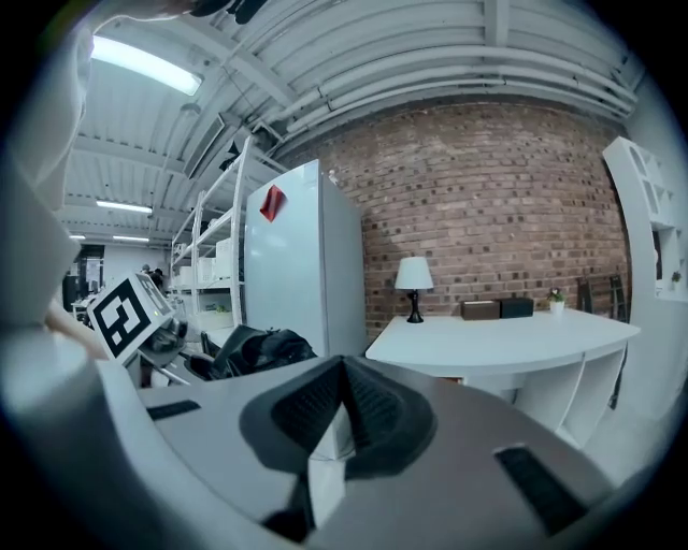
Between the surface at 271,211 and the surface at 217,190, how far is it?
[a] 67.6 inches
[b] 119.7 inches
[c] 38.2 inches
c
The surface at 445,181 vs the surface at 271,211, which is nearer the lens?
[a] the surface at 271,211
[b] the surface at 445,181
a
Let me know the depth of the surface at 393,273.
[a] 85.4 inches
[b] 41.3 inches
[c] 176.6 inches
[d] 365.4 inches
b
